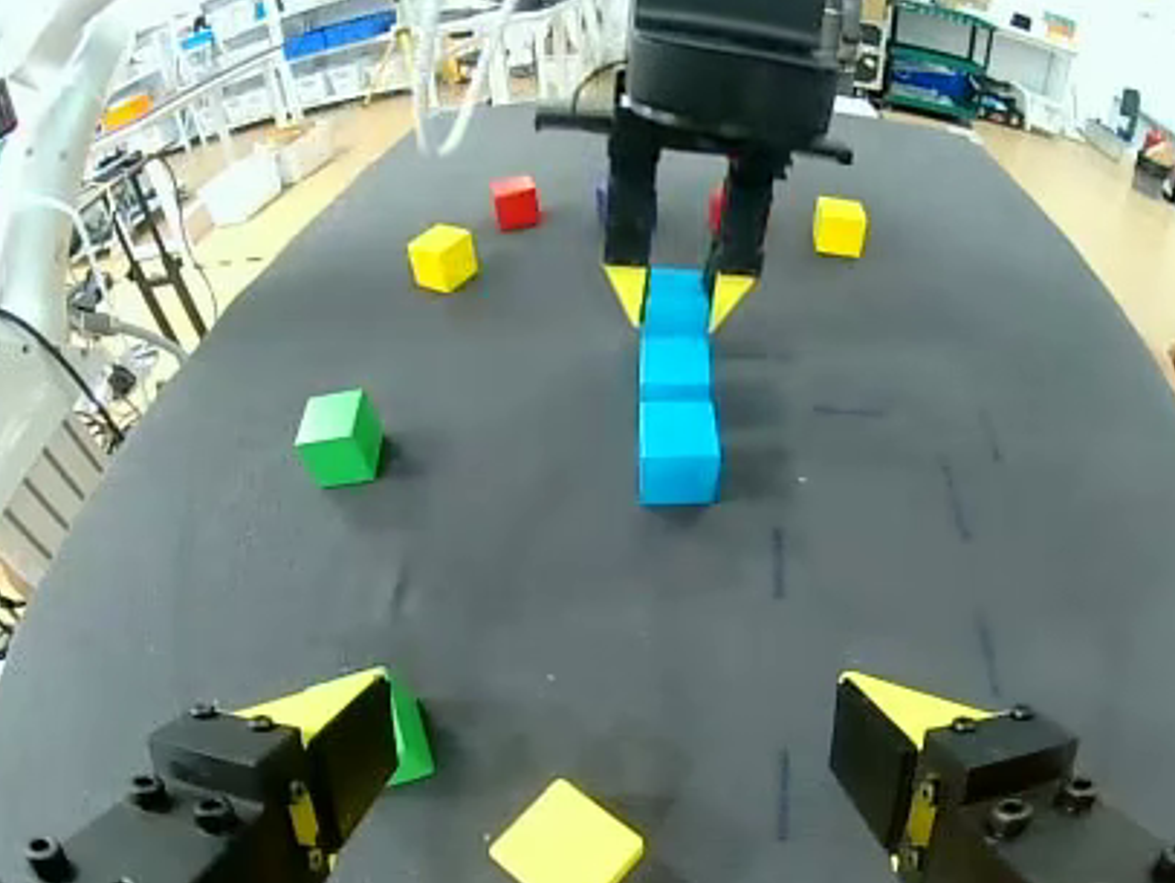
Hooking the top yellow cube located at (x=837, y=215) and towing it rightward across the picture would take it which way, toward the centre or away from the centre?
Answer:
Away from the centre.
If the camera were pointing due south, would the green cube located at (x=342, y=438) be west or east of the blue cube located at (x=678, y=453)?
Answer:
East.
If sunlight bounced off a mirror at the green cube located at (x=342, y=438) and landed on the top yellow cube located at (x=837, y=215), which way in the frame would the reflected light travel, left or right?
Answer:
Right.
